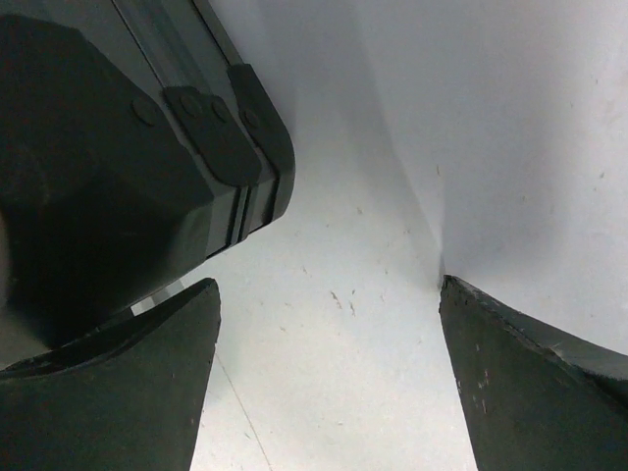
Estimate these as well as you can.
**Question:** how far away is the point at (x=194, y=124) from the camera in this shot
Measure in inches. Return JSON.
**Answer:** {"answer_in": 4.4}

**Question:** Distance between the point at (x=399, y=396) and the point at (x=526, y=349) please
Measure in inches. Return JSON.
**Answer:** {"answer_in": 3.8}

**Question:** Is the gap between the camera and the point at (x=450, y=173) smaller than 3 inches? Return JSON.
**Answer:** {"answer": false}

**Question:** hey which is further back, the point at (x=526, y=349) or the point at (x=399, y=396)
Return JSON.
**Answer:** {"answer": "point at (x=399, y=396)"}

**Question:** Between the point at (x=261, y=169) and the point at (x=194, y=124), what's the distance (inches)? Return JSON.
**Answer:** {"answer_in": 1.0}

